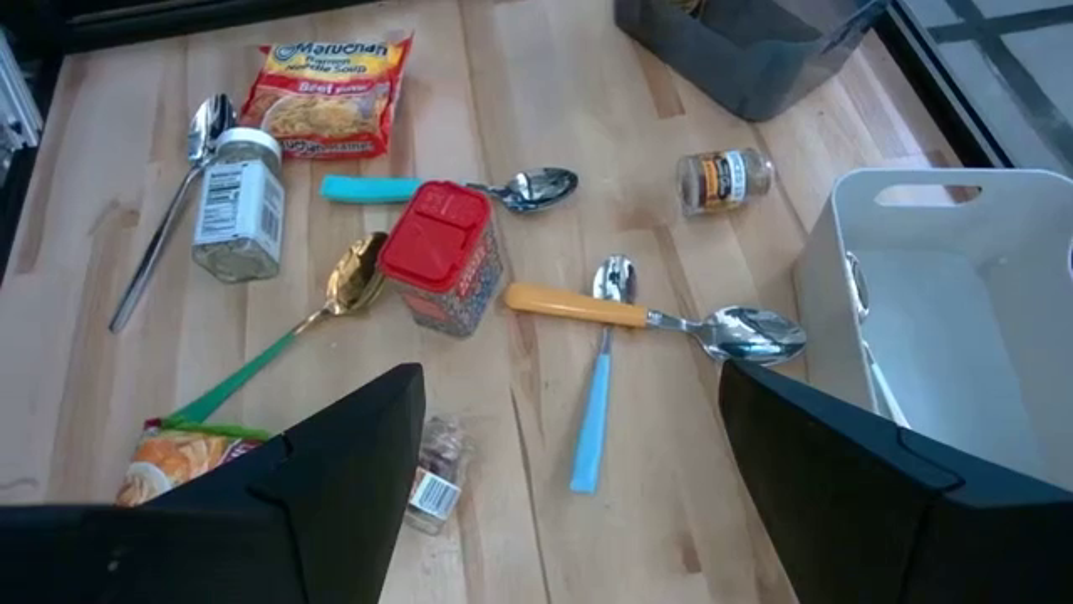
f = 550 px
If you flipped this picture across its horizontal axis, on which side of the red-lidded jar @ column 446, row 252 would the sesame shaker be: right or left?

left

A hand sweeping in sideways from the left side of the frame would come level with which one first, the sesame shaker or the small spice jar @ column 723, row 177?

the sesame shaker

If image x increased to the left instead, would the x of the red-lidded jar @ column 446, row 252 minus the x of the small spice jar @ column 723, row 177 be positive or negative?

positive

